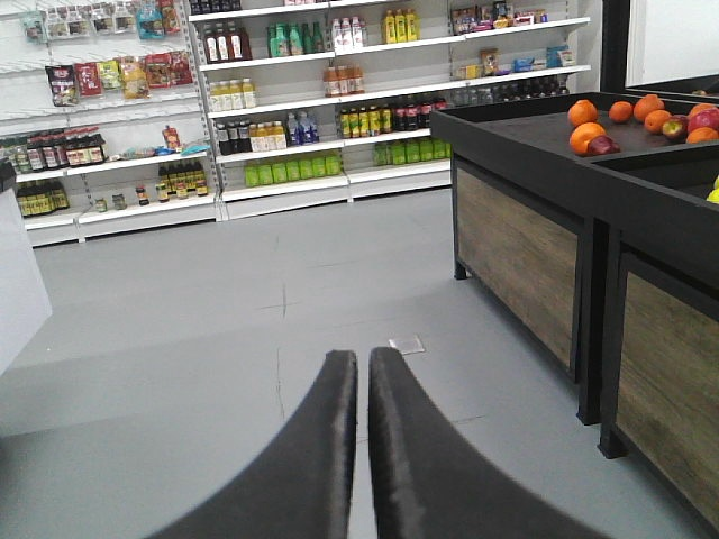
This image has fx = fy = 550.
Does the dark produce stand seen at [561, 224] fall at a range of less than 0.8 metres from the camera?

no

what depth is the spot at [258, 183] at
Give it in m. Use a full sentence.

The camera is separated from the spot at [258, 183] by 4.08 metres.

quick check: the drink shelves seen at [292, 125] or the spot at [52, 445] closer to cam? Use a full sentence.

Checking the drink shelves seen at [292, 125] against the spot at [52, 445], the one with less depth is the spot at [52, 445].

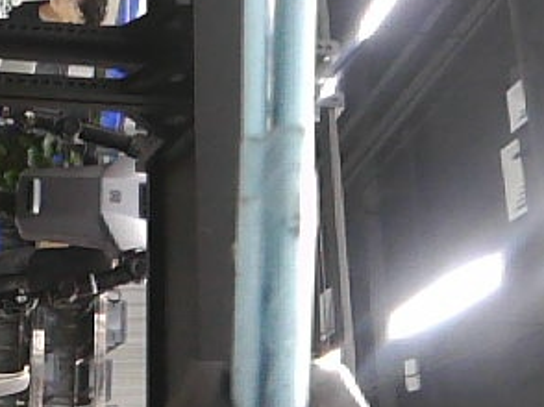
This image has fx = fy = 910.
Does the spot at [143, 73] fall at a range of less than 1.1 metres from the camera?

no

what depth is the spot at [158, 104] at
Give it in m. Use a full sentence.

The camera is separated from the spot at [158, 104] by 1.97 metres.

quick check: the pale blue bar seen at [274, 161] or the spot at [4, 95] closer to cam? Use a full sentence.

Checking the pale blue bar seen at [274, 161] against the spot at [4, 95], the one with less depth is the pale blue bar seen at [274, 161].

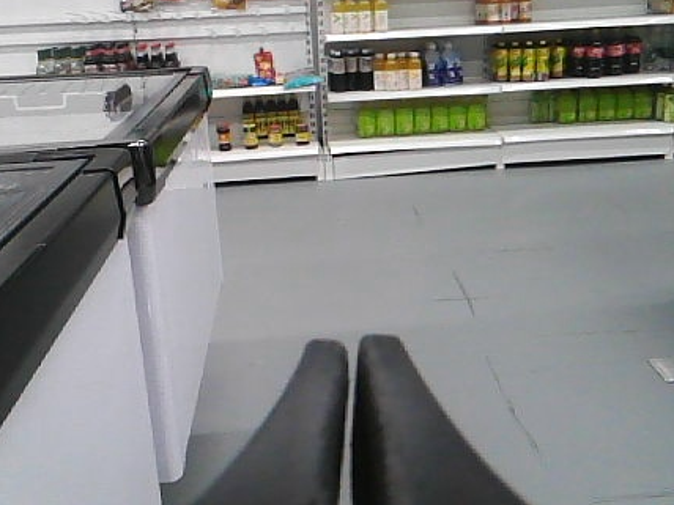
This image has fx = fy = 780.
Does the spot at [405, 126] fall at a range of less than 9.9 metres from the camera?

yes

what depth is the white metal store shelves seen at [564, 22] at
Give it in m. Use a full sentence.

The camera is separated from the white metal store shelves seen at [564, 22] by 3.92 metres.

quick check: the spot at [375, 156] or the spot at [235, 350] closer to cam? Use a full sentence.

Checking the spot at [375, 156] against the spot at [235, 350], the one with less depth is the spot at [235, 350].

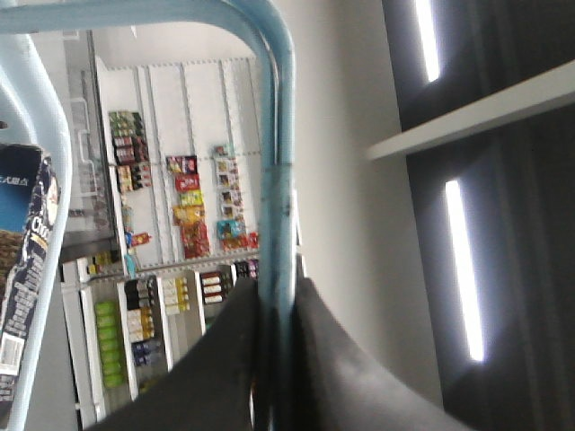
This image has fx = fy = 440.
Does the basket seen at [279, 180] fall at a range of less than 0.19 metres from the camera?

yes

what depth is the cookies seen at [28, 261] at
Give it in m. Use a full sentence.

The camera is separated from the cookies seen at [28, 261] by 0.23 metres.

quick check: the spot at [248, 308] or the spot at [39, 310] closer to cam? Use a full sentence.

Checking the spot at [248, 308] against the spot at [39, 310], the one with less depth is the spot at [248, 308].

